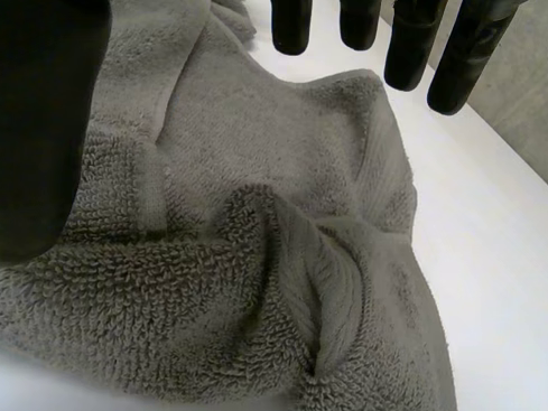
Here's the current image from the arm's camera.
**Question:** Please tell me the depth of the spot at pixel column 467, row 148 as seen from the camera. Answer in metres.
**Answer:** 0.54 metres

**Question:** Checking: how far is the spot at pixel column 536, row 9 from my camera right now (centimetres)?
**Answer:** 60 centimetres

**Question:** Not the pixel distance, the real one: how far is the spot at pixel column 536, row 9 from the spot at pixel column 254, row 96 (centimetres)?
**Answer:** 51 centimetres

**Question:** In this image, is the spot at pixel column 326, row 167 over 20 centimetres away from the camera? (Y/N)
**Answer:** Y

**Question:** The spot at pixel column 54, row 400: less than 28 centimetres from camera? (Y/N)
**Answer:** Y

